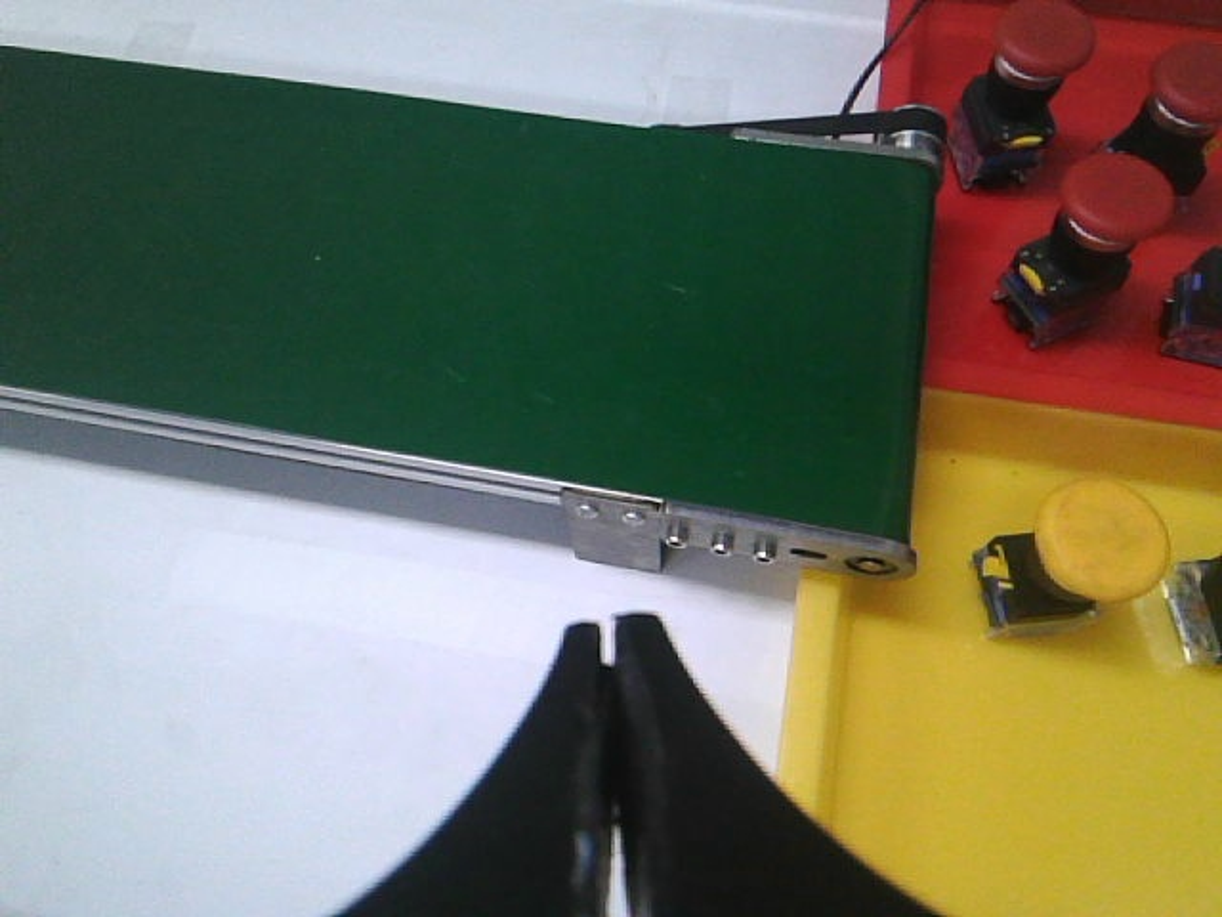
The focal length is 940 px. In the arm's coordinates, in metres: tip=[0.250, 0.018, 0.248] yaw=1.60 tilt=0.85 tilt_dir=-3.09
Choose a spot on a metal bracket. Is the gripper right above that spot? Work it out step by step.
Metal bracket: at (613, 526)
Going straight down, the gripper lands at: (649, 853)
Gap right in the image ~ -0.007 m
Gap up in the image ~ 0.097 m
Image right, in the arm's axes = (cos(yaw), sin(yaw)) = (cos(1.60), sin(1.60)) = (-0.029, 1.000)
Image up, in the arm's axes = (-sin(yaw), cos(yaw)) = (-1.000, -0.029)
Move = gap right * image right + gap up * image up = -0.007 * (-0.029, 1.000) + 0.097 * (-1.000, -0.029) = (-0.097, -0.010) m
Target = tip + move = (0.250, 0.018) + (-0.097, -0.010) = (0.153, 0.008) m
Distance to move = sqrt((-0.097)**2 + (-0.010)**2) = 0.098 m
Lined up (within 0.02 m)? 0.098 >= 0.02, so no
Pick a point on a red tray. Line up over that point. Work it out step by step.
Red tray: at (1114, 371)
Going straight down, the gripper lands at: (649, 853)
Gap right in the image ~ 0.196 m
Gap up in the image ~ 0.174 m
Image right, in the arm's axes = (cos(yaw), sin(yaw)) = (cos(1.60), sin(1.60)) = (-0.029, 1.000)
Image up, in the arm's axes = (-sin(yaw), cos(yaw)) = (-1.000, -0.029)
Move = gap right * image right + gap up * image up = 0.196 * (-0.029, 1.000) + 0.174 * (-1.000, -0.029) = (-0.180, 0.191) m
Target = tip + move = (0.250, 0.018) + (-0.180, 0.191) = (0.070, 0.209) m
Distance to move = sqrt((-0.180)**2 + 0.191**2) = 0.262 m
Lined up before the move (within 0.02 m)? 0.262 >= 0.02, so no
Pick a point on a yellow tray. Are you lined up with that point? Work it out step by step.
Yellow tray: at (1037, 774)
Going straight down, the gripper lands at: (649, 853)
Gap right in the image ~ 0.135 m
Gap up in the image ~ 0.022 m
Image right, in the arm's axes = (cos(yaw), sin(yaw)) = (cos(1.60), sin(1.60)) = (-0.029, 1.000)
Image up, in the arm's axes = (-sin(yaw), cos(yaw)) = (-1.000, -0.029)
Move = gap right * image right + gap up * image up = 0.135 * (-0.029, 1.000) + 0.022 * (-1.000, -0.029) = (-0.026, 0.134) m
Target = tip + move = (0.250, 0.018) + (-0.026, 0.134) = (0.224, 0.152) m
Distance to move = sqrt((-0.026)**2 + 0.134**2) = 0.136 m
Lined up (within 0.02 m)? 0.136 >= 0.02, so no
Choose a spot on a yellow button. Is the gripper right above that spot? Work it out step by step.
Yellow button: at (1100, 539)
Going straight down, the gripper lands at: (649, 853)
Gap right in the image ~ 0.138 m
Gap up in the image ~ 0.076 m
Image right, in the arm's axes = (cos(yaw), sin(yaw)) = (cos(1.60), sin(1.60)) = (-0.029, 1.000)
Image up, in the arm's axes = (-sin(yaw), cos(yaw)) = (-1.000, -0.029)
Move = gap right * image right + gap up * image up = 0.138 * (-0.029, 1.000) + 0.076 * (-1.000, -0.029) = (-0.080, 0.136) m
Target = tip + move = (0.250, 0.018) + (-0.080, 0.136) = (0.170, 0.154) m
Distance to move = sqrt((-0.080)**2 + 0.136**2) = 0.158 m
Lined up (within 0.02 m)? 0.158 >= 0.02, so no
